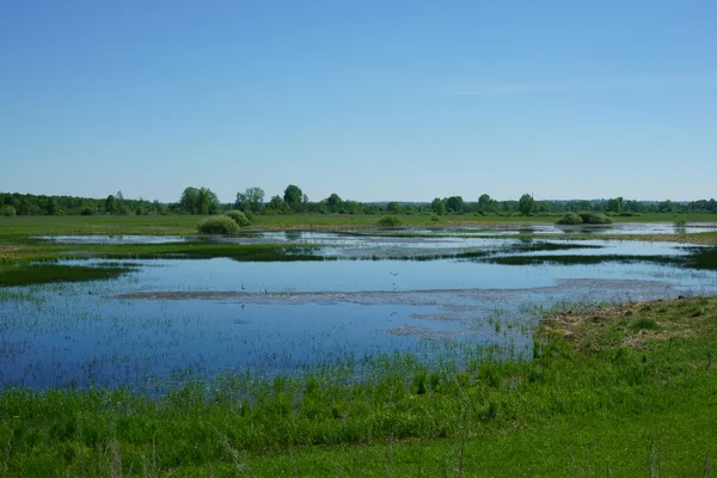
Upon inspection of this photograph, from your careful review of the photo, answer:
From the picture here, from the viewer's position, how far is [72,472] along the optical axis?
10.2 meters

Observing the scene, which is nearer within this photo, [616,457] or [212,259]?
[616,457]

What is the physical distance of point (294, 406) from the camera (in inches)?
550

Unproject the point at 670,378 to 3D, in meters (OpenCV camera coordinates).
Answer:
(7.29, 3.25, 14.45)

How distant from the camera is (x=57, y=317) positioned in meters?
25.9

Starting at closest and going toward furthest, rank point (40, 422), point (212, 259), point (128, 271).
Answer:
1. point (40, 422)
2. point (128, 271)
3. point (212, 259)

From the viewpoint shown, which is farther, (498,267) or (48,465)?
(498,267)

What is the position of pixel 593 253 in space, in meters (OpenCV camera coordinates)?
(21.71, 1.38, 57.28)

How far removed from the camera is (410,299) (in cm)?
3141

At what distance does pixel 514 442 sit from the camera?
11.0 m

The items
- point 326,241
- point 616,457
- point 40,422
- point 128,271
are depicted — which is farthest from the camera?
point 326,241

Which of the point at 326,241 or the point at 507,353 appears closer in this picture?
the point at 507,353

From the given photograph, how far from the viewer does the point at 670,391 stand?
529 inches

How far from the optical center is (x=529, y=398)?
44.4 feet

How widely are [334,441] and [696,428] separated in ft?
21.7

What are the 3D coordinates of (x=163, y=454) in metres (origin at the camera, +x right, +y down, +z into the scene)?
(-3.45, 3.81, 10.95)

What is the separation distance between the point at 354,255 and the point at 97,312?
1181 inches

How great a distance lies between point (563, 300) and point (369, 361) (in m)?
15.3

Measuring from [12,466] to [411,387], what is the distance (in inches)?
341

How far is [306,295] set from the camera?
3238 centimetres

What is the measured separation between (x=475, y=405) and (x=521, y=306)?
55.2 ft

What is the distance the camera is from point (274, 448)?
11.5 metres

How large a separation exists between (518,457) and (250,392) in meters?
7.25
